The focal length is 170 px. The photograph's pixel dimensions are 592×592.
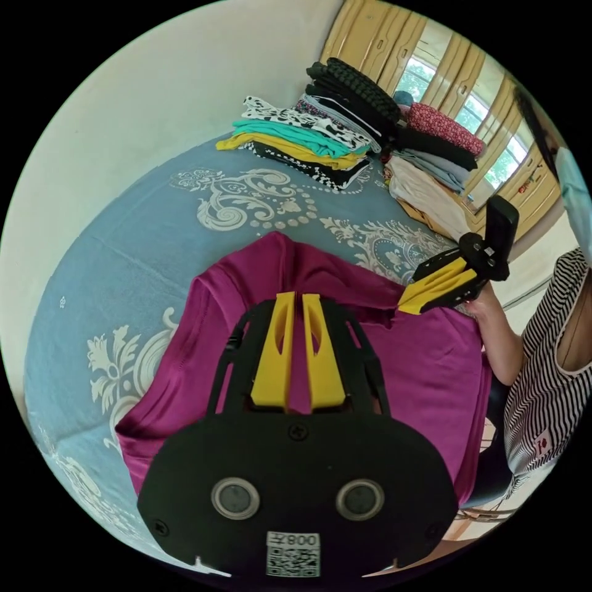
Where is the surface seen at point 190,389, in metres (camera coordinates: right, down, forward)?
(-0.116, 0.094, 0.151)

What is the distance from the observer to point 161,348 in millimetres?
161

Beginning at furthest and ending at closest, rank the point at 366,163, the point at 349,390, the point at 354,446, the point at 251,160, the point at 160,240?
the point at 366,163 → the point at 251,160 → the point at 160,240 → the point at 349,390 → the point at 354,446

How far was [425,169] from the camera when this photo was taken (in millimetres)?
475

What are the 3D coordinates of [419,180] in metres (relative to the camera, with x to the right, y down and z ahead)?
(0.433, -0.431, 0.432)

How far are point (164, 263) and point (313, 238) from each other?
0.232m

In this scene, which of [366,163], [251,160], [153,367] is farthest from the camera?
[366,163]

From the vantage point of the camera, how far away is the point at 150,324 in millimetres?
167

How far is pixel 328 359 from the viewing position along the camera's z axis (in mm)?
77

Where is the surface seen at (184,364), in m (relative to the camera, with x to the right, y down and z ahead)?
(-0.122, 0.068, 0.156)

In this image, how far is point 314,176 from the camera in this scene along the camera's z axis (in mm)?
354

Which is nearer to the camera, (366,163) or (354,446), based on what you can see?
(354,446)

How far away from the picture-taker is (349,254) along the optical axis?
277 millimetres

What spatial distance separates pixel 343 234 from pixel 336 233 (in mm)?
15

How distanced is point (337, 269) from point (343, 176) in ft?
0.887

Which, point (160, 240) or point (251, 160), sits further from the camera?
point (251, 160)

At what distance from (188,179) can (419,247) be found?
54.6 centimetres

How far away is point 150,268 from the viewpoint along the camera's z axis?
192 millimetres

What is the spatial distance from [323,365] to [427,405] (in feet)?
0.863

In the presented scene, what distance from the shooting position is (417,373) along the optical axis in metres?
0.215

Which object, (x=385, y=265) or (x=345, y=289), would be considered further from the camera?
(x=385, y=265)

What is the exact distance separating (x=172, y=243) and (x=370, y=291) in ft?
1.015

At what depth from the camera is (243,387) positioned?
65 millimetres
